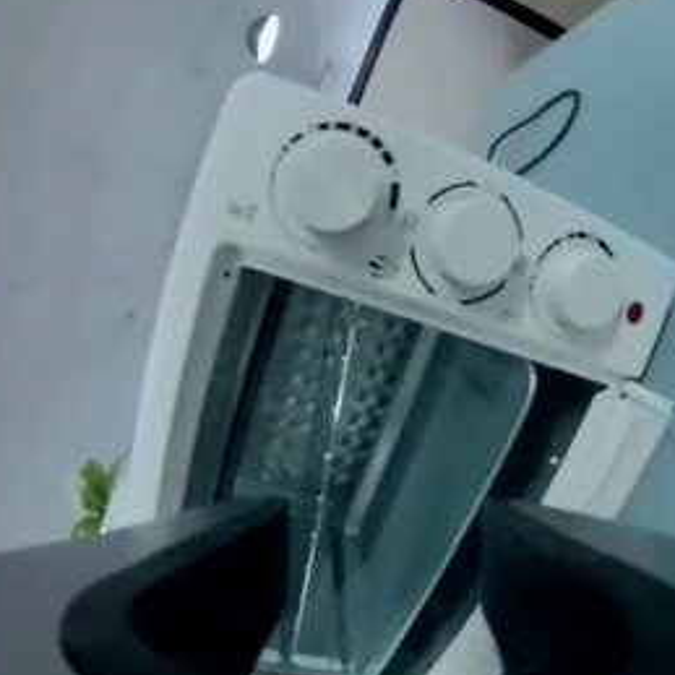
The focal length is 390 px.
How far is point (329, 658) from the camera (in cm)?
27.3
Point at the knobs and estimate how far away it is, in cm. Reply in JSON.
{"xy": [470, 238], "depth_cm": 15.8}
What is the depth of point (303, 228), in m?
0.16
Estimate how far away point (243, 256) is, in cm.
16.4
